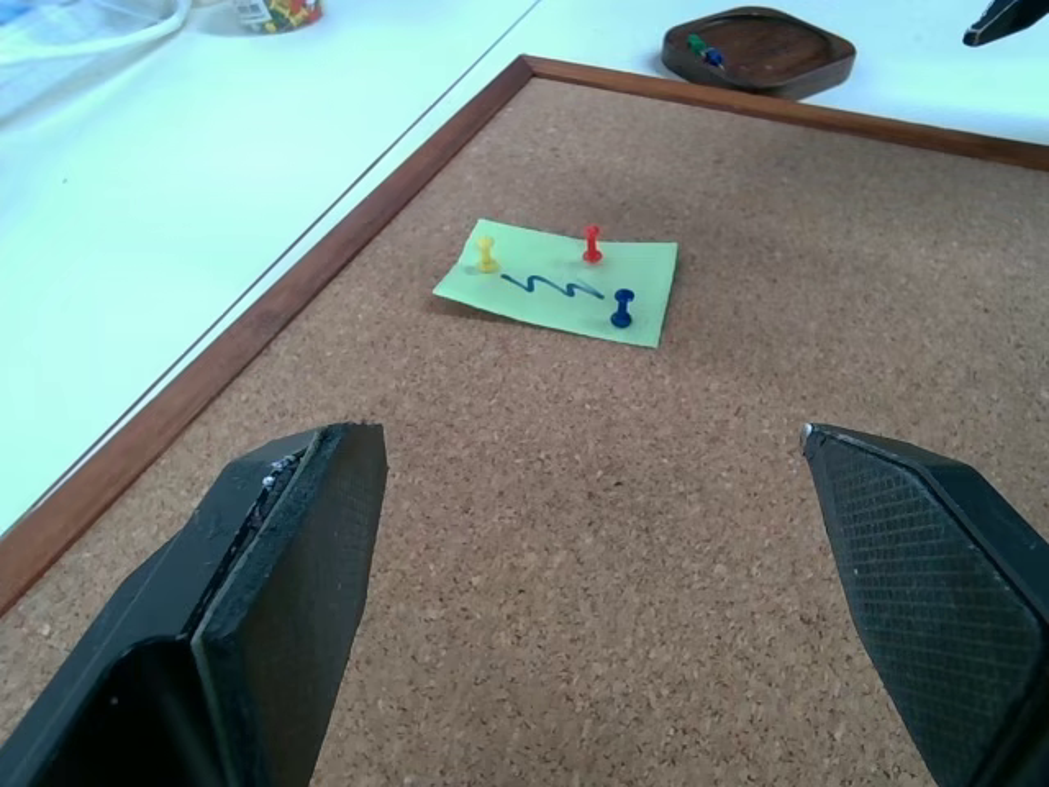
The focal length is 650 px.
Please estimate the real-world length of the pale green rectangular sticky note, taking its longest visible dimension. [mm]
81 mm.
